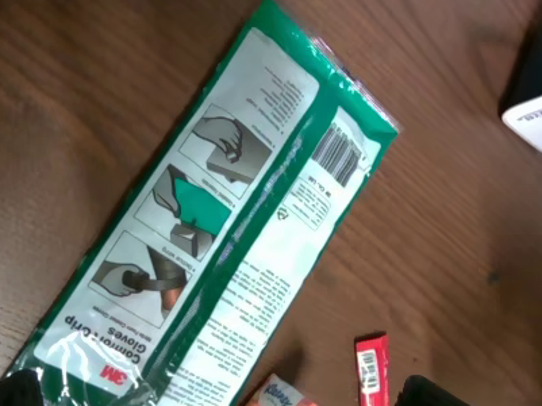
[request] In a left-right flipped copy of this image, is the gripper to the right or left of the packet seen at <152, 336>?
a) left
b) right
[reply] a) left
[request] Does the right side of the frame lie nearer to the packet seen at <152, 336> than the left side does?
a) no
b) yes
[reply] a) no
